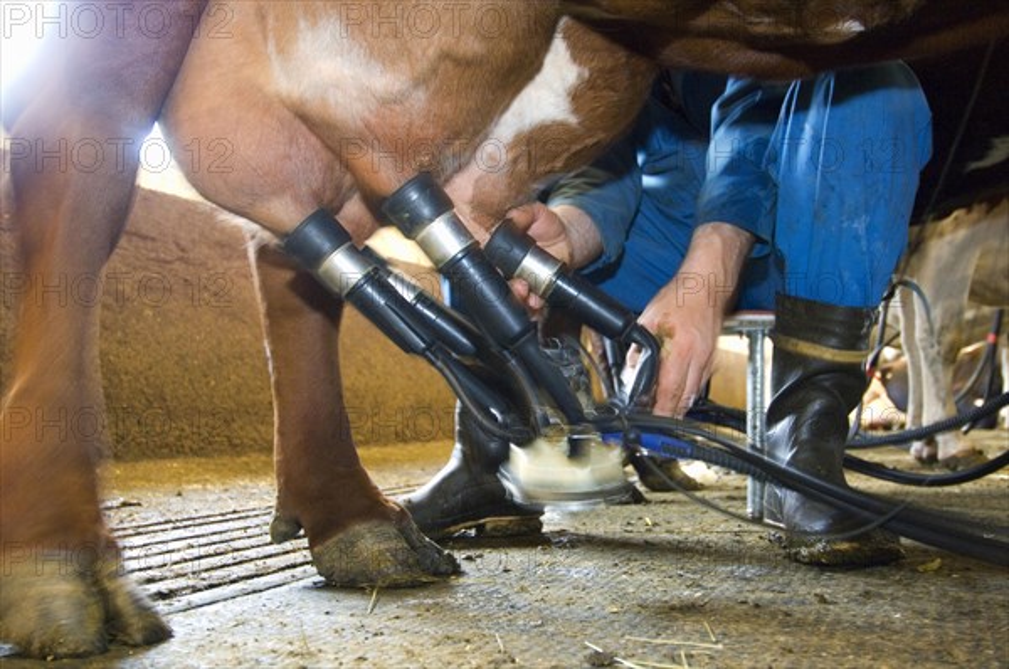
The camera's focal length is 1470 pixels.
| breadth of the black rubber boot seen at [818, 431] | 0.11 m. |
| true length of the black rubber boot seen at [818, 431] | 0.35 m. |
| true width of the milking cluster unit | 0.24 m. |
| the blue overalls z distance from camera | 2.14 m. |
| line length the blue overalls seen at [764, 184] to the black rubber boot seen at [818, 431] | 0.40 m. |
